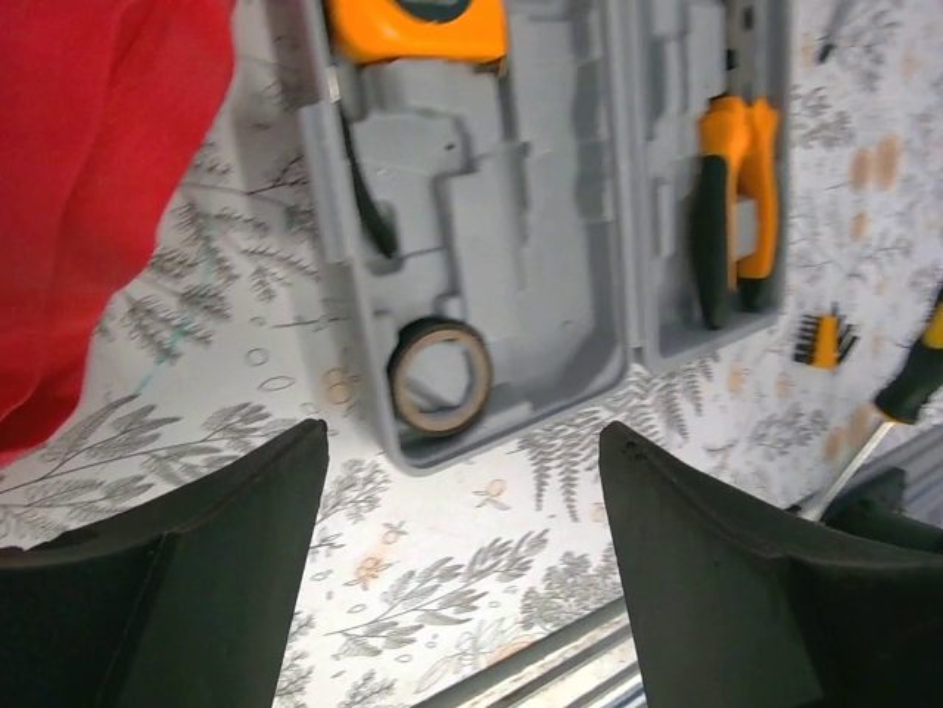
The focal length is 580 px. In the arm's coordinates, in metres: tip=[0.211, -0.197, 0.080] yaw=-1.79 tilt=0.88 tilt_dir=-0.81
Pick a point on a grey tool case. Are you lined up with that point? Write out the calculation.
Grey tool case: at (532, 185)
Spot straight below the gripper: (378, 395)
Offset right in the image ≈ 0.068 m
Offset up in the image ≈ 0.072 m
Image right, in the arm's axes = (cos(yaw), sin(yaw)) = (cos(-1.79), sin(-1.79)) = (-0.217, -0.976)
Image up, in the arm's axes = (-sin(yaw), cos(yaw)) = (0.976, -0.217)
Move = offset right × image right + offset up × image up = 0.068 × (-0.217, -0.976) + 0.072 × (0.976, -0.217) = (0.056, -0.082) m
Target = tip + move = (0.211, -0.197) + (0.056, -0.082) = (0.267, -0.279) m
Length of the move = √(0.056² + (-0.082)²) = 0.099 m
Lined up (within 0.02 m)? 0.099 ≥ 0.02, so no
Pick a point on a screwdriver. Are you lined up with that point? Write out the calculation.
Screwdriver: at (899, 401)
Spot straight below the gripper: (378, 395)
Offset right in the image ≈ 0.177 m
Offset up in the image ≈ -0.008 m
Image right, in the arm's axes = (cos(yaw), sin(yaw)) = (cos(-1.79), sin(-1.79)) = (-0.217, -0.976)
Image up, in the arm's axes = (-sin(yaw), cos(yaw)) = (0.976, -0.217)
Move = offset right × image right + offset up × image up = 0.177 × (-0.217, -0.976) + (-0.008) × (0.976, -0.217) = (-0.046, -0.171) m
Target = tip + move = (0.211, -0.197) + (-0.046, -0.171) = (0.165, -0.368) m
Length of the move = √((-0.046)² + (-0.171)²) = 0.177 m
Lined up (within 0.02 m)? 0.177 ≥ 0.02, so no
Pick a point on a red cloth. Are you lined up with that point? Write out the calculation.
Red cloth: at (112, 87)
Spot straight below the gripper: (378, 395)
Offset right in the image ≈ -0.069 m
Offset up in the image ≈ 0.081 m
Image right, in the arm's axes = (cos(yaw), sin(yaw)) = (cos(-1.79), sin(-1.79)) = (-0.217, -0.976)
Image up, in the arm's axes = (-sin(yaw), cos(yaw)) = (0.976, -0.217)
Move = offset right × image right + offset up × image up = -0.069 × (-0.217, -0.976) + 0.081 × (0.976, -0.217) = (0.094, 0.050) m
Target = tip + move = (0.211, -0.197) + (0.094, 0.050) = (0.305, -0.147) m
Length of the move = √(0.094² + 0.050²) = 0.106 m
Lined up (within 0.02 m)? 0.106 ≥ 0.02, so no
